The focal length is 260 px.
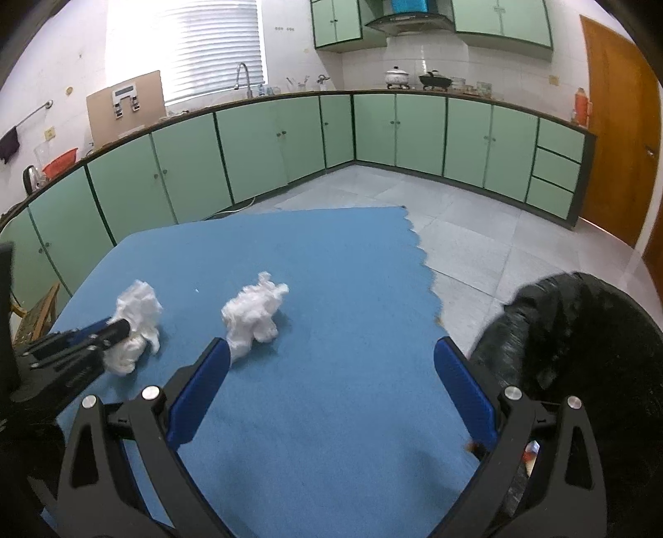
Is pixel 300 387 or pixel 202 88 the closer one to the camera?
pixel 300 387

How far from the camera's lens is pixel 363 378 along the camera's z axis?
16.6 cm

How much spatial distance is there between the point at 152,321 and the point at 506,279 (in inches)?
47.07

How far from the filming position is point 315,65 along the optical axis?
2018mm

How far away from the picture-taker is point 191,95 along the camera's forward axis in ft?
4.53

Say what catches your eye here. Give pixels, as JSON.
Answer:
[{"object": "black-lined trash bin", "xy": [580, 343]}]

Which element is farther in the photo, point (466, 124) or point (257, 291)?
point (466, 124)

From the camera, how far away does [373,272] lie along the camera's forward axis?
0.25 m

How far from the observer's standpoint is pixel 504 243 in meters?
1.14

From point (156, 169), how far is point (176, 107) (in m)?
0.69

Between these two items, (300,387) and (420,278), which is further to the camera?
(420,278)

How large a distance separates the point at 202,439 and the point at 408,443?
13.9 centimetres

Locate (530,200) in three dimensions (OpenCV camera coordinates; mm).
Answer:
(1432, -507, 1377)

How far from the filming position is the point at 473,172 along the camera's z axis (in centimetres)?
162.0

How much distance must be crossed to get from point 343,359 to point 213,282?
0.18 m

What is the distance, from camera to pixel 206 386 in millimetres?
80

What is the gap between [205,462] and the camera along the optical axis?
0.382 ft

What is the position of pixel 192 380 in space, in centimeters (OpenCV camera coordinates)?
(-5.0, 3.9, 7.3)
